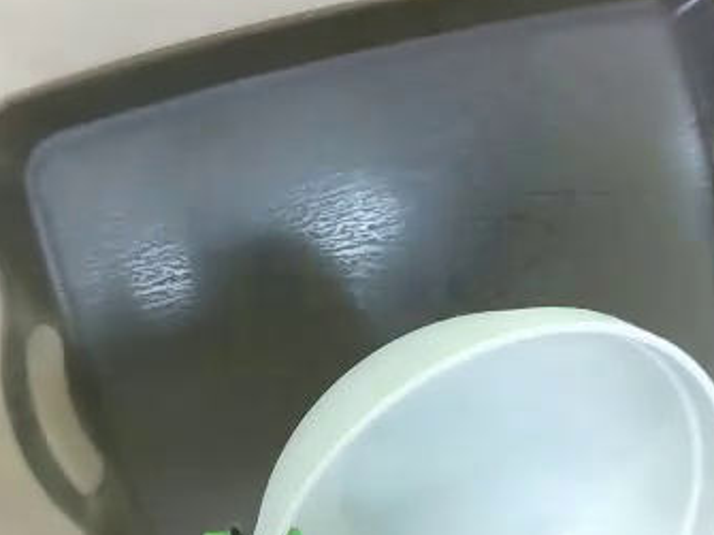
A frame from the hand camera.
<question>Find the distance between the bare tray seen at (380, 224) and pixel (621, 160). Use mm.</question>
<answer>approx. 138mm</answer>
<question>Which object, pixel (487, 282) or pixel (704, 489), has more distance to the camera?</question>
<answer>pixel (487, 282)</answer>
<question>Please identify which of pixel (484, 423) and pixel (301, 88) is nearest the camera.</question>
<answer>pixel (484, 423)</answer>
